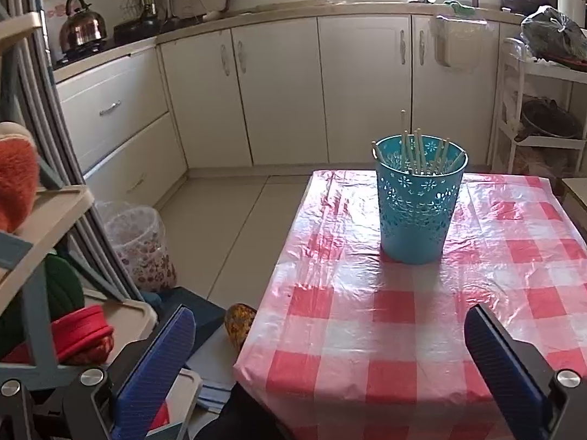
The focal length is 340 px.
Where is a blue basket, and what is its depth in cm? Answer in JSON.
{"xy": [416, 206], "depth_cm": 42.2}
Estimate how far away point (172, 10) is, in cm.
151.3
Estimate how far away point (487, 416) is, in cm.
30.9
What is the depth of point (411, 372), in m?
0.339
